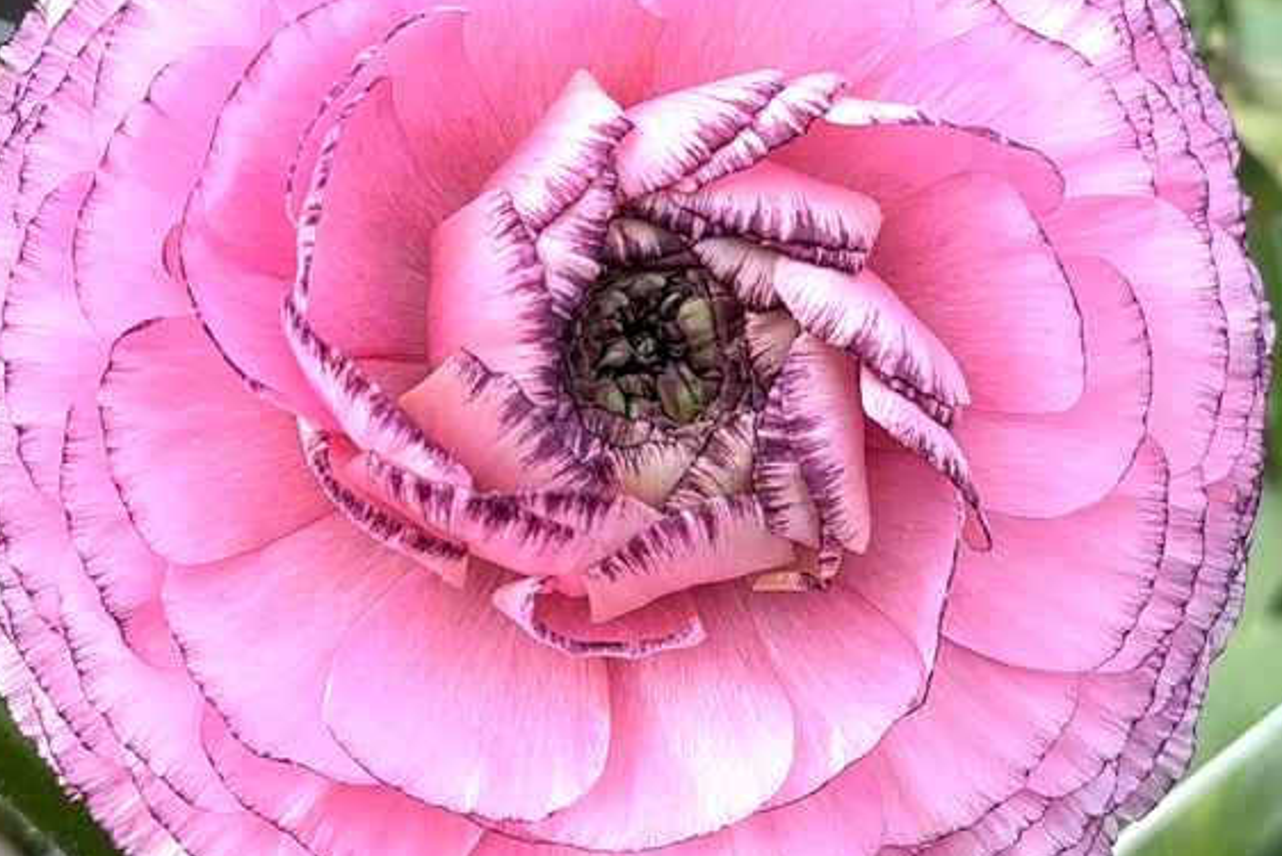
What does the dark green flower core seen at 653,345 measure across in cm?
About 1.3 cm
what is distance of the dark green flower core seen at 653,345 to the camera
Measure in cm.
About 21.8 cm
